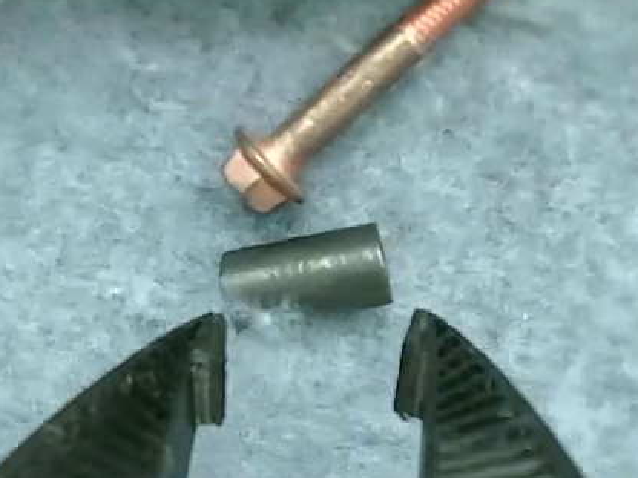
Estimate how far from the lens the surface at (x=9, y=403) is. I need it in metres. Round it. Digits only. 0.17
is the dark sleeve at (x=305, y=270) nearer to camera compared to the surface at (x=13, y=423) Yes.
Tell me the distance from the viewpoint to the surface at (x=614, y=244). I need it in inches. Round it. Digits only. 6
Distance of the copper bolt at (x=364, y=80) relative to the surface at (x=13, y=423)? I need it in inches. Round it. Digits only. 5
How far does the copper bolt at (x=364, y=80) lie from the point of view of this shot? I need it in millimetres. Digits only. 135
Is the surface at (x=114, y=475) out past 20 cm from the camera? No.
